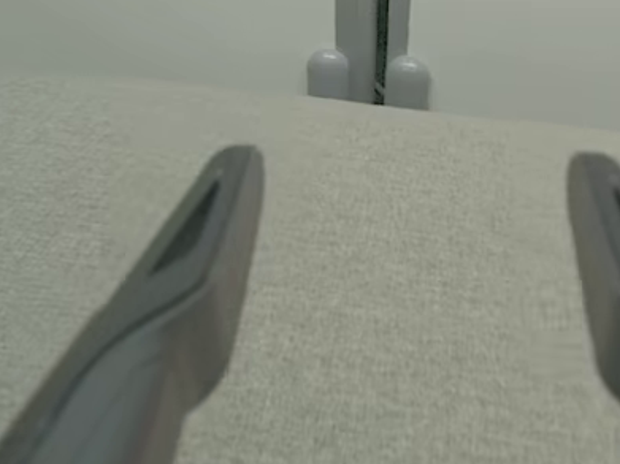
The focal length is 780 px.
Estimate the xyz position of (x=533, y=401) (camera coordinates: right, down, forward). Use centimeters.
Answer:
(6.9, 5.2, 23.8)

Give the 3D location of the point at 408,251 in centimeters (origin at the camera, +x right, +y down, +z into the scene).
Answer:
(3.7, 0.7, 29.2)

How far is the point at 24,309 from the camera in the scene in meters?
0.276

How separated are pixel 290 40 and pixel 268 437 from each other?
49.2 centimetres

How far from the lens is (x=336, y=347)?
257 mm

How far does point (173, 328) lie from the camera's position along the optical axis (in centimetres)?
8.1

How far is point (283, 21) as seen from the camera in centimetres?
65.9

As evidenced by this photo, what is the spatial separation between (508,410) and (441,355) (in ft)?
0.092

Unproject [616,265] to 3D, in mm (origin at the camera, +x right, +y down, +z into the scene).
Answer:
(35, 4, 85)

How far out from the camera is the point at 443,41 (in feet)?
2.083

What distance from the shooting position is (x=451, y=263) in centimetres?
28.6

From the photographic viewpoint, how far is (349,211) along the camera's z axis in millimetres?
314

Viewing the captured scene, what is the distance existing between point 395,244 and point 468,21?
0.381 meters

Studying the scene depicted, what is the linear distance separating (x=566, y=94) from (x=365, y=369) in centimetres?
46.3

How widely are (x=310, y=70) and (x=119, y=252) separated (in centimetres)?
41.6

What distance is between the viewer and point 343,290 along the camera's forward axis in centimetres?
27.7

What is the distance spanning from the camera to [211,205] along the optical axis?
0.318 ft
